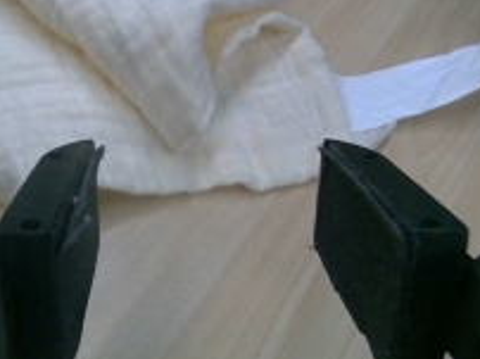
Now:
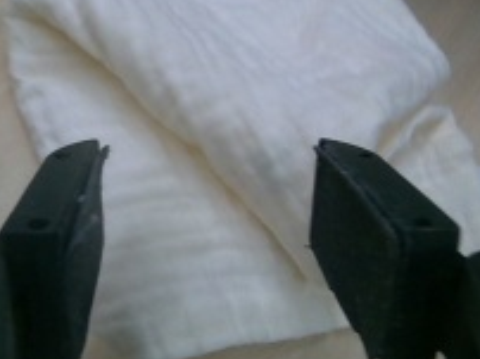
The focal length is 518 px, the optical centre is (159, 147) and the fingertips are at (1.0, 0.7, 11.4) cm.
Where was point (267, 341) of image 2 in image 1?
[133, 192]
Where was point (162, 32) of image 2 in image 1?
out of view
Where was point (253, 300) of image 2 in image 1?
[121, 160]
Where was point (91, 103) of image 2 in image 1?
out of view
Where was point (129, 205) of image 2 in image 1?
[17, 86]
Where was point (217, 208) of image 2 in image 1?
[94, 91]
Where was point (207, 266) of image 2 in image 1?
[79, 129]
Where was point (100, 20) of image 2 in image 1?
out of view
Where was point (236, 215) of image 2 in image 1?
[111, 98]
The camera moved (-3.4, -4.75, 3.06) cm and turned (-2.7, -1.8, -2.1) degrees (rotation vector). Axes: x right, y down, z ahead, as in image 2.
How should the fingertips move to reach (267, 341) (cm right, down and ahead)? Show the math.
In image 1: (133, 192)
Lens distortion: small
Corrected for the turn = (133, 192) rotated by (2.7, 1.8, 2.1) degrees = (148, 167)
Parallax in y = 167 - 341 = -174 px
Pixels from centre = 167 - 147 = 20 px
Depth = (focal length * move down - pixels from centre * move ahead) / parallax = (518 * (-4.75) - 20 * 3.06) / (-174) = (-2460.5 - 61.2) / (-174) = -2521.7 / (-174) = 14.5 cm
Right of the camera = (x - centre x) * depth / focal length = (267 - 159) * 14.5 / 518 = 3.0 cm
Down from the camera = (y - centre y) * depth / focal length = (341 - 147) * 14.5 / 518 = 5.4 cm
From the fingertips = (right, down, depth) - fingertips = (3.0, 5.4, 14.5) - (1.0, 0.7, 11.4) = (2.0, 4.7, 3.1) cm
If I closed now, would that point be between the fingertips? no
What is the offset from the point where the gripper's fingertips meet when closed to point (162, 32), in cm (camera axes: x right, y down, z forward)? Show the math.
In image 1: out of view, so can't triangulate
Depth ~ 15.8 cm
Right of the camera = (x - centre x) * depth / focal length = (162 - 159) * 15.8 / 518 = 0.1 cm
Down from the camera = (y - centre y) * depth / focal length = (32 - 147) * 15.8 / 518 = -3.5 cm
From the fingertips = (right, down, depth) - fingertips = (0.1, -3.5, 15.8) - (1.0, 0.7, 11.4) = (-0.9, -4.2, 4.4) cm
If I closed now, would that point be between the fingertips? no
